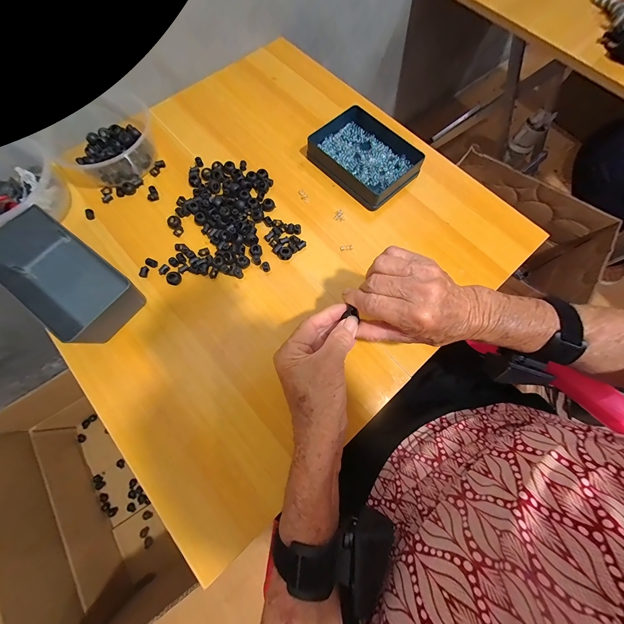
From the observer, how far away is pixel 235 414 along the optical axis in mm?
305

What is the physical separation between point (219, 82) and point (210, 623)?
1.160 meters

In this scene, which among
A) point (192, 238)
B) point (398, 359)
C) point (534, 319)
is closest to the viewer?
point (534, 319)

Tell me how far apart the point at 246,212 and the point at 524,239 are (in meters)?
0.400

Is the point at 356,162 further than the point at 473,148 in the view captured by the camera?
No

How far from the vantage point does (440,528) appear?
0.228 meters

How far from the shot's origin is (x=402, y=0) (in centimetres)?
64.7

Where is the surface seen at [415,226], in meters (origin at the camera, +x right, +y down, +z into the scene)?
(0.149, -0.124, 0.385)

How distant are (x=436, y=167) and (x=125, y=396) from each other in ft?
1.758

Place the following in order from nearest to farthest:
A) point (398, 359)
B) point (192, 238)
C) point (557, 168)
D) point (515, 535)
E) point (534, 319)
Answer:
1. point (515, 535)
2. point (534, 319)
3. point (398, 359)
4. point (192, 238)
5. point (557, 168)

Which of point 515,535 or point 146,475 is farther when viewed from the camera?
point 146,475

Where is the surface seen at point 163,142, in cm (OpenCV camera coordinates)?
(-24.0, -27.4, 43.1)

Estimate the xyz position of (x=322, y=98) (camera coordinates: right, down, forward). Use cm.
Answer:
(1.8, -37.5, 46.8)

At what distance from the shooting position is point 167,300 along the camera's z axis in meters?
0.352

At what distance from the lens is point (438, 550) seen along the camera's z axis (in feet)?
0.706

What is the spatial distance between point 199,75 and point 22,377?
2.905 feet

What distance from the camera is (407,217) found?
1.277 feet

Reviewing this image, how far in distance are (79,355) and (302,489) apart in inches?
12.06

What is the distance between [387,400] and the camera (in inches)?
12.30

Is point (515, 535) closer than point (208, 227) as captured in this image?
Yes

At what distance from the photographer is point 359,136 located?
430 millimetres

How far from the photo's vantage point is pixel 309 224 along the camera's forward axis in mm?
386

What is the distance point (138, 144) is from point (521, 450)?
2.041 ft
